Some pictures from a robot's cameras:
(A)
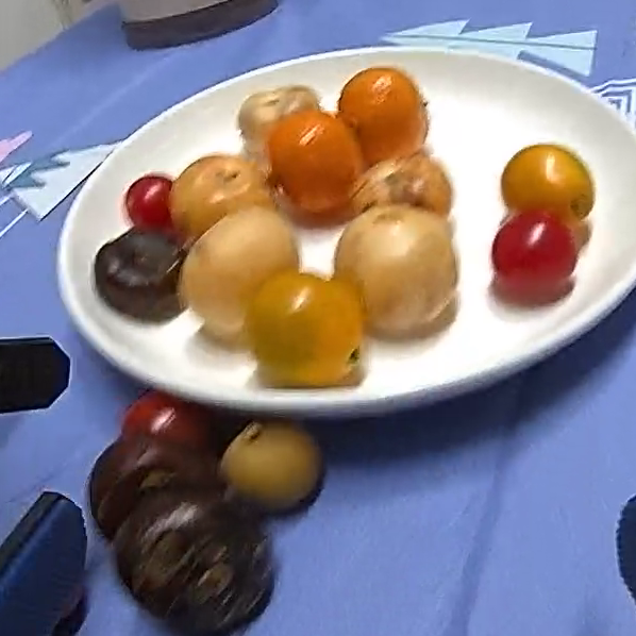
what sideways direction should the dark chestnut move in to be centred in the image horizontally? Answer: Right
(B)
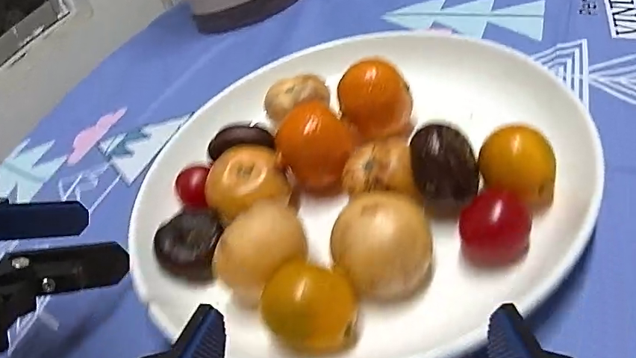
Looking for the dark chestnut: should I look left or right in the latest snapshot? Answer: Right
